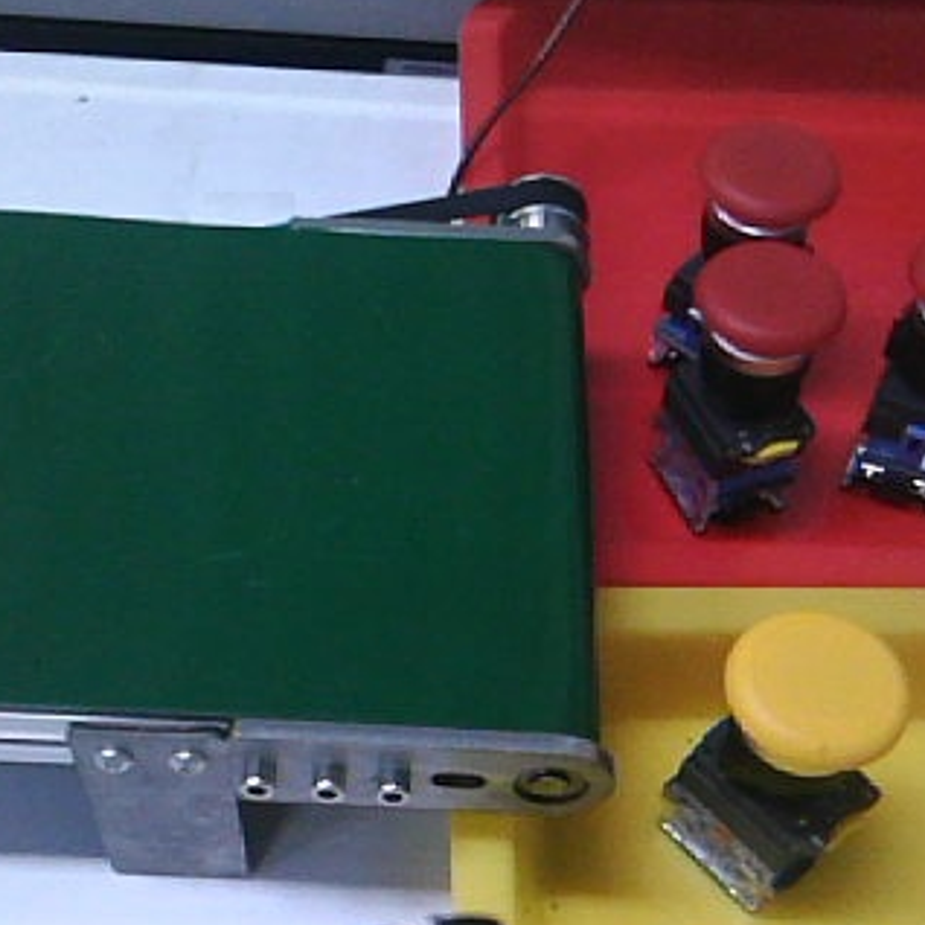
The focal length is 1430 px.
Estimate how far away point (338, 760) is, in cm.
29.7
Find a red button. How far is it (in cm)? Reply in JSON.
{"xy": [766, 295], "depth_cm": 35.8}
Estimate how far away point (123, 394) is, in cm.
34.2
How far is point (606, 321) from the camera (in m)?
0.459
